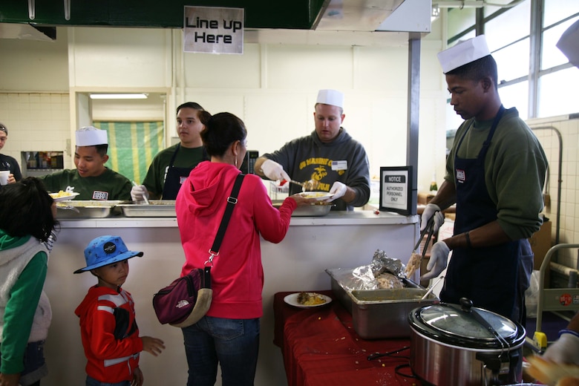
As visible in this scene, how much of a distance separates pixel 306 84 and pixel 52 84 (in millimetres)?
3948

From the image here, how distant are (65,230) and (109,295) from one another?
57 cm

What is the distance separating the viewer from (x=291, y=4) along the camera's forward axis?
234 cm

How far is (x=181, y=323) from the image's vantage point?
1577 mm

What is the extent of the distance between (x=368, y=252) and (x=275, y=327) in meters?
0.64

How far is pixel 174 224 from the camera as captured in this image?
83.4 inches

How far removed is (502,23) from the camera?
562 cm

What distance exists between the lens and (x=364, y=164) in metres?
2.66

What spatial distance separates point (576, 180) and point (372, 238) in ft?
10.6

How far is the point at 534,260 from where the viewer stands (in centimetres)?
441

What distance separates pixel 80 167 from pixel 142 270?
1.01m

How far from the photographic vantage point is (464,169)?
1787 millimetres

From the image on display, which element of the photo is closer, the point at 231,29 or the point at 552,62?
the point at 231,29

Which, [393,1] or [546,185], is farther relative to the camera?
[546,185]

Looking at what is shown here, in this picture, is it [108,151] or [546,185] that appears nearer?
[546,185]

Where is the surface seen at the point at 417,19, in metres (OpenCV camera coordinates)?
(0.70, -0.95, 2.24)

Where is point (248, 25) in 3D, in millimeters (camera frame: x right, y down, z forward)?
(-237, -961, 2359)

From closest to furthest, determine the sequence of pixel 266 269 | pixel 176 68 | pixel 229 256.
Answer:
1. pixel 229 256
2. pixel 266 269
3. pixel 176 68

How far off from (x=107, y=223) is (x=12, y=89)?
5.62 meters

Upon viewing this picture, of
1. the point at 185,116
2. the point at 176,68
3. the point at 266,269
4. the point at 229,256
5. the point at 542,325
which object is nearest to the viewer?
the point at 229,256

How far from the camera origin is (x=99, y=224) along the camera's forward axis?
2.10 m

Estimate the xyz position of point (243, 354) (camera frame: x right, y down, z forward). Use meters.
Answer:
(-0.19, 0.65, 1.64)

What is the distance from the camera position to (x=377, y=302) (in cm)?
153
